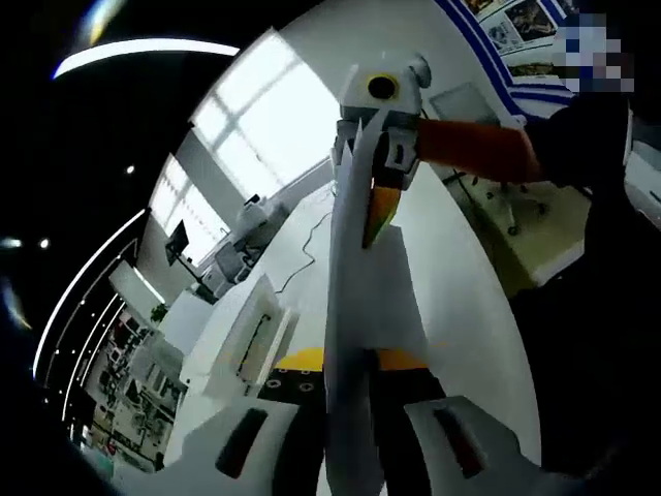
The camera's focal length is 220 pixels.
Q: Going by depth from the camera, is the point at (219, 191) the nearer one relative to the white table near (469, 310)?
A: No.
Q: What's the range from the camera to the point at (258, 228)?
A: The estimated depth of the point at (258, 228) from the camera is 2.47 m.
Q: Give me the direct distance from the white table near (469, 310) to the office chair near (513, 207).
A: Between the white table near (469, 310) and the office chair near (513, 207), the distance is 1.54 m.
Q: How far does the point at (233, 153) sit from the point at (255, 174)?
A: The real-world distance between the point at (255, 174) and the point at (233, 153) is approximately 0.44 m.
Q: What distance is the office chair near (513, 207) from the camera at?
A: Looking through the camera, the office chair near (513, 207) is about 1.31 m away.
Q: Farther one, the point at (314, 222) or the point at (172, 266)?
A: Comparing the point at (172, 266) and the point at (314, 222), the more distant object is the point at (172, 266).
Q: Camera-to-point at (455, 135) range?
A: In this image, the depth of the point at (455, 135) is roughly 0.25 m.
